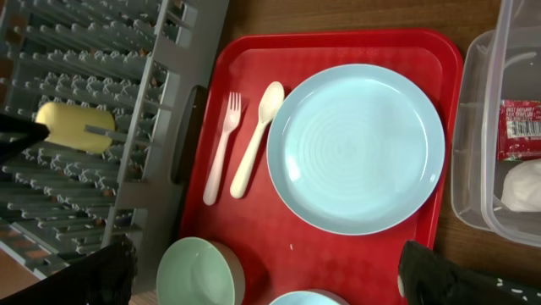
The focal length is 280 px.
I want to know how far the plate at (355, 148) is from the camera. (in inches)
11.9 inches or so.

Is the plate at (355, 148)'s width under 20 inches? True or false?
true

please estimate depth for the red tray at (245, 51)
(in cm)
The camera is 39.4 centimetres from the red tray at (245, 51).

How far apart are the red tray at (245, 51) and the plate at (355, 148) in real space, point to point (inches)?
That's roughly 8.3 inches.

